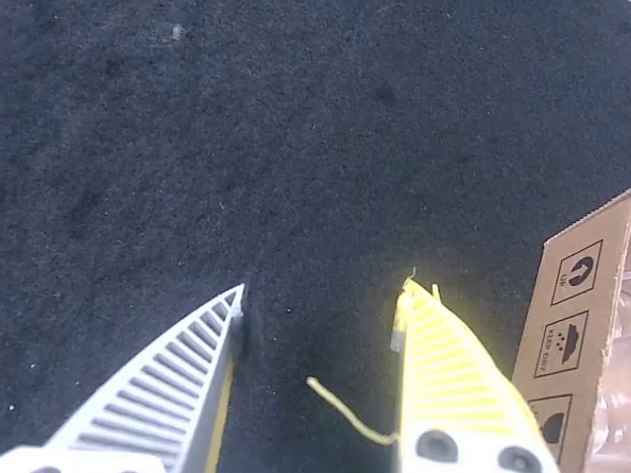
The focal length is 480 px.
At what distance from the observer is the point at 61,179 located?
0.619 ft

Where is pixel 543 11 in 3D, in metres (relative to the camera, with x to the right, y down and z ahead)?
(0.148, -0.146, 0.317)

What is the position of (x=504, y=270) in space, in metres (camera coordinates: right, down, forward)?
(0.085, 0.015, 0.221)

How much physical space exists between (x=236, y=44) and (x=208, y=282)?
0.123m

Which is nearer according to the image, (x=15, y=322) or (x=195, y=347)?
(x=195, y=347)

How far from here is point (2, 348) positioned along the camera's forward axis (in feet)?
0.529

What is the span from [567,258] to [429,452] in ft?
0.514

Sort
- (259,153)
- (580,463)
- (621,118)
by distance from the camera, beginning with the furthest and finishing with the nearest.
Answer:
(621,118), (259,153), (580,463)

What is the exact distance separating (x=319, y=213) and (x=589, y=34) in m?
0.242

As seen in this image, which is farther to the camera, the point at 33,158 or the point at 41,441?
the point at 33,158

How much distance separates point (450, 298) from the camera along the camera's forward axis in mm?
209

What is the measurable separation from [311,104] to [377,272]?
8.8cm

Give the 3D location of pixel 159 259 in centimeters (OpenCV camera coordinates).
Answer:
(-6.0, 0.9, 18.6)

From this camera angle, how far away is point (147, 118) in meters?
0.209

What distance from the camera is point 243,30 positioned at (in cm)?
24.2

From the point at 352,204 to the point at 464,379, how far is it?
127 mm

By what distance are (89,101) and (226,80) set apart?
0.200 ft

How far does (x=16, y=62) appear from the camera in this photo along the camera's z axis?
0.670 feet

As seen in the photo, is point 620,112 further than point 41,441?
Yes

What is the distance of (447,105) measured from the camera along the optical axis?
25.5 cm

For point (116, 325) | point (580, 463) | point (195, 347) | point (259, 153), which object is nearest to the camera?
point (195, 347)

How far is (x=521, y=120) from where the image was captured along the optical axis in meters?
0.264

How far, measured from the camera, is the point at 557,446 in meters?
0.155
